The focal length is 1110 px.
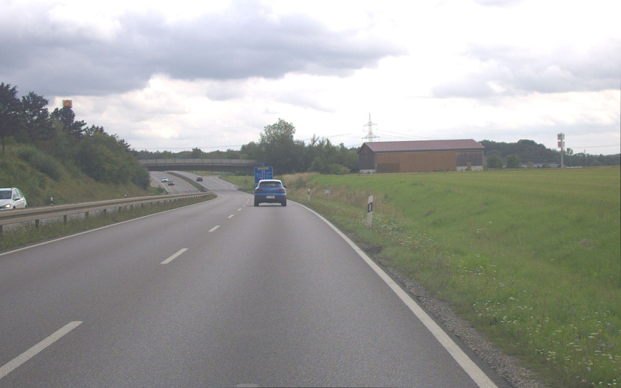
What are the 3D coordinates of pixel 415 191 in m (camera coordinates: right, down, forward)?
(6.11, 0.10, 63.00)

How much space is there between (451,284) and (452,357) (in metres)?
5.34

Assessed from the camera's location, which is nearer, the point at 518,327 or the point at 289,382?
the point at 289,382

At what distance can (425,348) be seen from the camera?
982cm

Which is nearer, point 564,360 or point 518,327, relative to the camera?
point 564,360

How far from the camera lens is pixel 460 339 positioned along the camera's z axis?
10.5 meters

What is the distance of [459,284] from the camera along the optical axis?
48.9ft

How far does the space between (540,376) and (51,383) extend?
12.3 ft

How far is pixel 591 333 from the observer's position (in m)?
9.84

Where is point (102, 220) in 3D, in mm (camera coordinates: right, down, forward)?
(-6739, 982, 36234)

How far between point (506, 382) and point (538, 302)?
19.3 ft

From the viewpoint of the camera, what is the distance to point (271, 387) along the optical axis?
26.4 ft

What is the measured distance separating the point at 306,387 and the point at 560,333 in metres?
3.39

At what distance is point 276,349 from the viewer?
9752 mm

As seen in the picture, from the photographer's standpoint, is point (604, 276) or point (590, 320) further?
point (604, 276)

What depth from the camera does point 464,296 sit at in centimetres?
1366

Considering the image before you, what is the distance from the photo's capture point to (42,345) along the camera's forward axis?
32.4 ft

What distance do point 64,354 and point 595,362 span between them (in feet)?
14.4

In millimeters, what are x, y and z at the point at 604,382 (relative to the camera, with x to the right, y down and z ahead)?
(2093, 1355, 7851)

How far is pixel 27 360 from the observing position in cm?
915

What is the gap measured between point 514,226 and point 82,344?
19795 mm

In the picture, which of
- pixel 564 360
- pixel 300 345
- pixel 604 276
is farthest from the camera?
pixel 604 276

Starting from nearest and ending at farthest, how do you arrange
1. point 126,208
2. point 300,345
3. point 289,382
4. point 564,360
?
point 289,382
point 564,360
point 300,345
point 126,208
